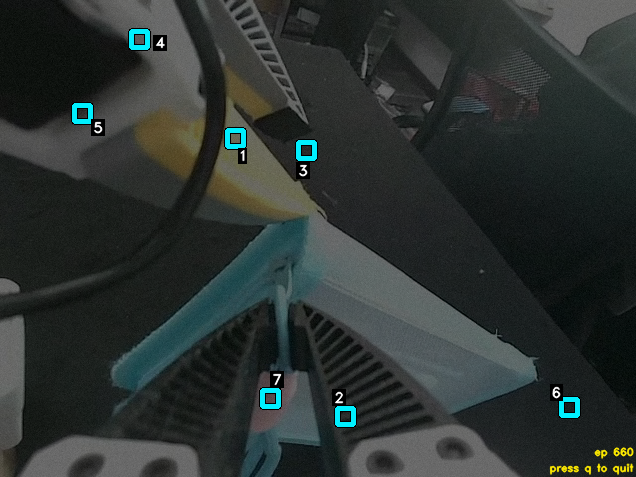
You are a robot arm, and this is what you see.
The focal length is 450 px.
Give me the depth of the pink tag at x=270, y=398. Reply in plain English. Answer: Roughly 13.4 cm from the viewpoint.
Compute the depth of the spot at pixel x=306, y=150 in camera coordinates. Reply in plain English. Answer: The spot at pixel x=306, y=150 sits about 50.0 cm away.
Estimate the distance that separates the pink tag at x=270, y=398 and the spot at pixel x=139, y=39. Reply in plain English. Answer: Roughly 10.2 cm.
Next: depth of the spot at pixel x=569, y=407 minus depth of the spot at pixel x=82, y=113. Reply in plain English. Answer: About 31.4 cm further away.
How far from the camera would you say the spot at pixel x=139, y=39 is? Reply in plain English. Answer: The depth is 7.1 cm.
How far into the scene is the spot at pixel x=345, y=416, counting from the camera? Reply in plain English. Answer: About 8.5 cm from the camera.
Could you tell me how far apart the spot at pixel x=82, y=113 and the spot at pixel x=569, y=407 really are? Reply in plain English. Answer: I'd say 44.7 cm.
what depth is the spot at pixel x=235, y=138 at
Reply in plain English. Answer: Depth: 11.2 cm.
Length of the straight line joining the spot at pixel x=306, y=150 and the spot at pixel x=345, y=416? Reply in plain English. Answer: roughly 43.4 cm
